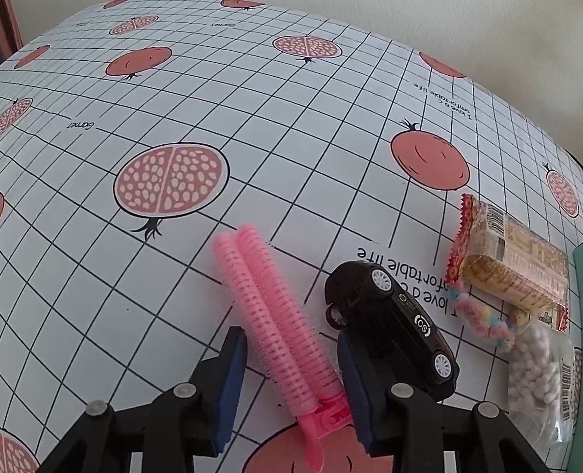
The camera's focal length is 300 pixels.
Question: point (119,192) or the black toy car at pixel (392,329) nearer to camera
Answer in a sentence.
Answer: Looking at point (119,192) and the black toy car at pixel (392,329), what sits nearer the lens is the black toy car at pixel (392,329).

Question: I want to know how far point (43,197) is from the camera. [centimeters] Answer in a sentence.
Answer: Looking through the camera, point (43,197) is about 15.0 cm away.

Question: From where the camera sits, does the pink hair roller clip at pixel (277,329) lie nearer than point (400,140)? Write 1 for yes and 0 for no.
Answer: 1

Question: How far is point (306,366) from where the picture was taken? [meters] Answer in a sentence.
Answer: From where the picture was taken, point (306,366) is about 0.103 m away.

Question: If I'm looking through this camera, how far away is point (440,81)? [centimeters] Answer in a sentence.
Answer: Point (440,81) is at a depth of 27.5 cm.

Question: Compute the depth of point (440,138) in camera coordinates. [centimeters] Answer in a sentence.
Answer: Point (440,138) appears at a camera distance of 21.7 cm.

